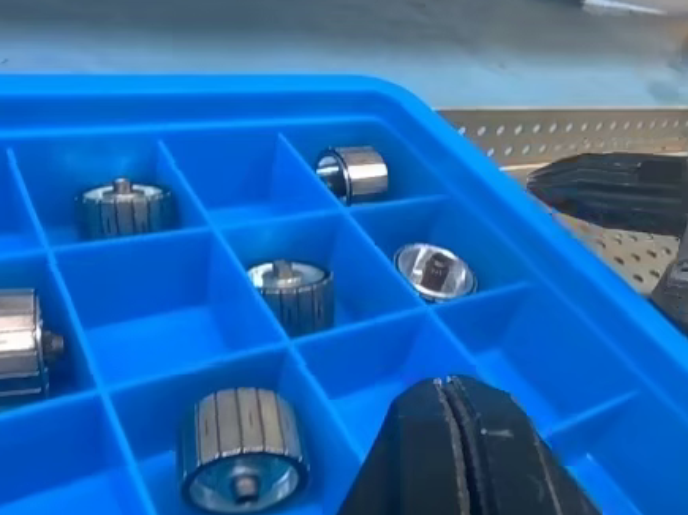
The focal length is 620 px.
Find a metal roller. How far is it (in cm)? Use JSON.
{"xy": [242, 465], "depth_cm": 15.5}
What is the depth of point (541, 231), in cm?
22.3
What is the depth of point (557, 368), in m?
0.224
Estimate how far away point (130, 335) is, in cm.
20.5
